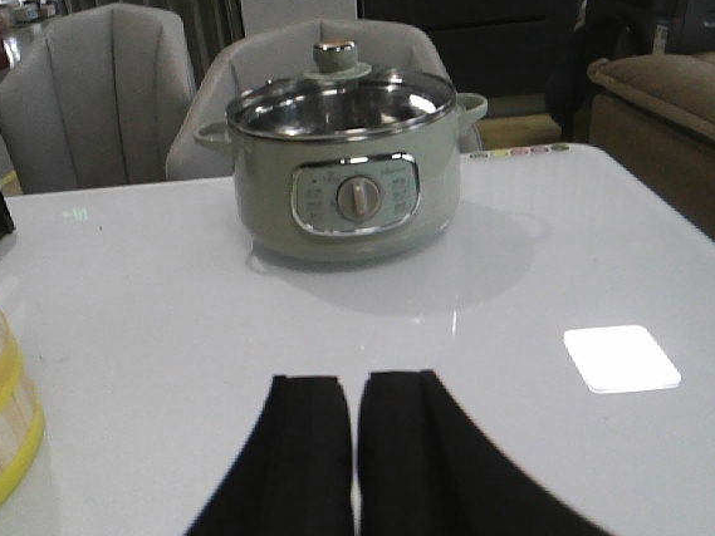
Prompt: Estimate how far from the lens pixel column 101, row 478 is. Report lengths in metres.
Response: Approximately 0.414 m.

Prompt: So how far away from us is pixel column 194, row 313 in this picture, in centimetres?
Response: 58.0 cm.

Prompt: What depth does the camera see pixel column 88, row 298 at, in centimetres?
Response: Somewhere near 61.7 cm.

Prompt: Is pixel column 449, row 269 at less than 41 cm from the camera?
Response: No.

